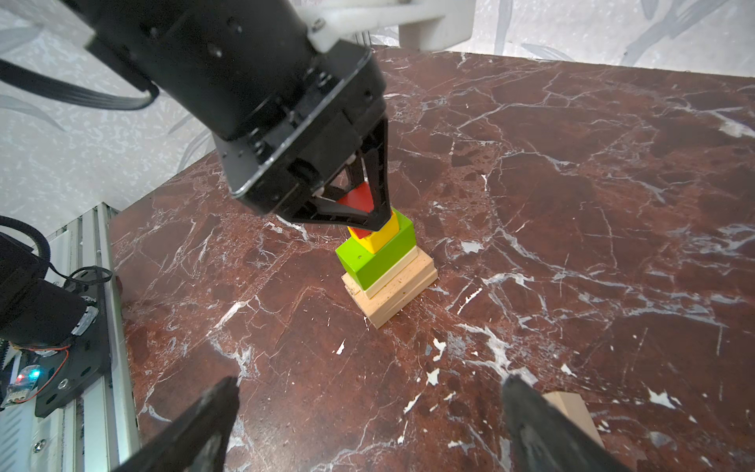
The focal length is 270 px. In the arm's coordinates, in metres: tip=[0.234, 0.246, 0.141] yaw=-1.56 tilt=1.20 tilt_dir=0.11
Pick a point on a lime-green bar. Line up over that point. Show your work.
Lime-green bar: pixel (376, 258)
Going straight down, the gripper lands at: (412, 438)
Offset right in the image: about -0.007 m
Offset up in the image: about 0.101 m
Image right, in the arm's axes = (cos(yaw), sin(yaw)) = (cos(-1.56), sin(-1.56)) = (0.011, -1.000)
Image up, in the arm's axes = (-sin(yaw), cos(yaw)) = (1.000, 0.011)
Move = offset right * image right + offset up * image up = -0.007 * (0.011, -1.000) + 0.101 * (1.000, 0.011) = (0.101, 0.008) m
Goal = tip + move = (0.234, 0.246) + (0.101, 0.008) = (0.335, 0.254) m
Length of the move = sqrt(0.101^2 + 0.008^2) = 0.101 m
Lined up to begin with (within 0.02 m)? 0.101 >= 0.02, so no
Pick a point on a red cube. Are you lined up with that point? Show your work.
Red cube: pixel (359, 196)
Going straight down, the gripper lands at: (412, 438)
Offset right in the image: about -0.008 m
Offset up in the image: about 0.118 m
Image right, in the arm's axes = (cos(yaw), sin(yaw)) = (cos(-1.56), sin(-1.56)) = (0.011, -1.000)
Image up, in the arm's axes = (-sin(yaw), cos(yaw)) = (1.000, 0.011)
Move = offset right * image right + offset up * image up = -0.008 * (0.011, -1.000) + 0.118 * (1.000, 0.011) = (0.118, 0.009) m
Goal = tip + move = (0.234, 0.246) + (0.118, 0.009) = (0.352, 0.255) m
Length of the move = sqrt(0.118^2 + 0.009^2) = 0.118 m
Lined up (within 0.02 m)? 0.118 >= 0.02, so no
